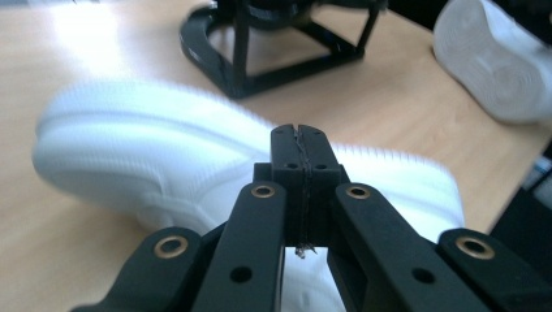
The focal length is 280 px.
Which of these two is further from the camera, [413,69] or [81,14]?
[413,69]

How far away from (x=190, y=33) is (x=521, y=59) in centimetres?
47.1

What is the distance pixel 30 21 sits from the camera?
38.1 centimetres

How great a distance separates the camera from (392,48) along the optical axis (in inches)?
21.14

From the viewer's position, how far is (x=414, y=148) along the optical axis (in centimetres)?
34.0

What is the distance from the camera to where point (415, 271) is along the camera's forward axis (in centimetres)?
5.3

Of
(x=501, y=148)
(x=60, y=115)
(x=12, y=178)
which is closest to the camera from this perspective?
(x=60, y=115)

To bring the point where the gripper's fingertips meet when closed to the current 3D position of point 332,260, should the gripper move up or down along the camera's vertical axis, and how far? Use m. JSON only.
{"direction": "down", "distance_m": 0.036}

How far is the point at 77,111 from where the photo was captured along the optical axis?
0.147 metres

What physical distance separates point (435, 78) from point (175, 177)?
492mm

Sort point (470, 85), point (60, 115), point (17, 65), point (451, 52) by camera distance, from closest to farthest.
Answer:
point (60, 115), point (17, 65), point (470, 85), point (451, 52)

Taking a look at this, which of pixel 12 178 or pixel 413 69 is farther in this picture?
pixel 413 69

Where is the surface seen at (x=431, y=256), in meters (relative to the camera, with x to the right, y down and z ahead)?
(0.030, 0.020, 0.055)

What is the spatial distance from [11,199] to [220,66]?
24.9 centimetres

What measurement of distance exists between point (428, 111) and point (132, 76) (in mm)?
401

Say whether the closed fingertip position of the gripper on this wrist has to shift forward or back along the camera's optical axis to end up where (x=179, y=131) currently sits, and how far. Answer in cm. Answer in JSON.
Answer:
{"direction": "forward", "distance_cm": 4.2}

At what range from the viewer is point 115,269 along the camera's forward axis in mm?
193

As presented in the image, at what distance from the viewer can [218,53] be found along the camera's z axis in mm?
386

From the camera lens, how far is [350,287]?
0.071 m

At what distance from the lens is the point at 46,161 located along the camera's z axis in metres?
0.147

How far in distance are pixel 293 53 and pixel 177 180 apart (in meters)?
0.357

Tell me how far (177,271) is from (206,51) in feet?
1.241

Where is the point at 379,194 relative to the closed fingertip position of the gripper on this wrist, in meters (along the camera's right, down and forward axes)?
(0.024, 0.015, -0.029)

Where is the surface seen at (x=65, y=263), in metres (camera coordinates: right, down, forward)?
(-0.143, 0.073, 0.190)

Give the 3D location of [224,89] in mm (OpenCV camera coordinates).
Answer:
(-62, -82, 342)

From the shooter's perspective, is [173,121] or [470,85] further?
[470,85]

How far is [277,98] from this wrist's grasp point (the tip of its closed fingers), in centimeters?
26.2
